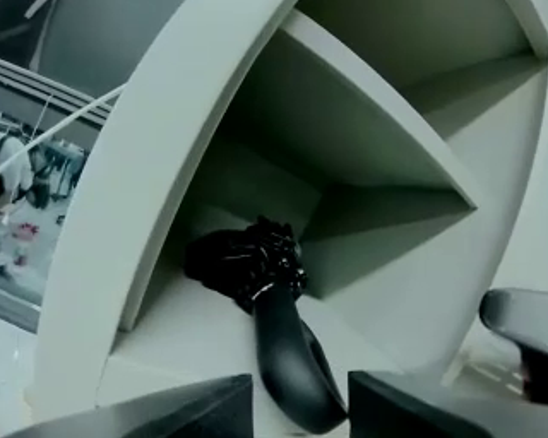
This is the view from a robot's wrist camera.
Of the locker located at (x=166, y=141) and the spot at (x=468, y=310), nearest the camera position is the locker located at (x=166, y=141).
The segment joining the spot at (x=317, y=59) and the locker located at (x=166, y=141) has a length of 126 mm.
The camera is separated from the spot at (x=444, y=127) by 317 mm.
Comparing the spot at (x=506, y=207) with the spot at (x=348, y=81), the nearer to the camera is the spot at (x=348, y=81).
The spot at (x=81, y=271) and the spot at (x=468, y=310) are 274 mm apart.
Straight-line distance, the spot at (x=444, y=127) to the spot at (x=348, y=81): 250 mm.
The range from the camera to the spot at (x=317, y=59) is 155 mm.
